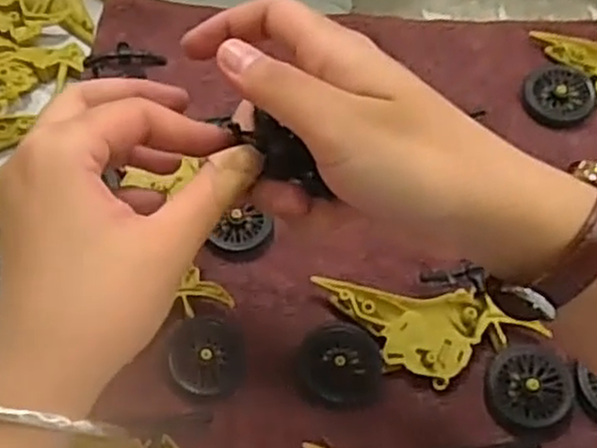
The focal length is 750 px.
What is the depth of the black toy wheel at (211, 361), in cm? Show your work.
Endpoints: (206, 316), (206, 397)
Real span ≈ 3.8 cm
Span in pixels = 397 - 316 = 81 px
Distance from the camera = focal length * real span / span in pixels = 750 * 3.8 / 81 = 35.2 cm
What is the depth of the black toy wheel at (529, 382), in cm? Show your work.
Endpoints: (484, 389), (575, 389)
Real span ≈ 4.1 cm
Span in pixels = 575 - 484 = 91 px
Distance from the camera = focal length * real span / span in pixels = 750 * 4.1 / 91 = 33.8 cm
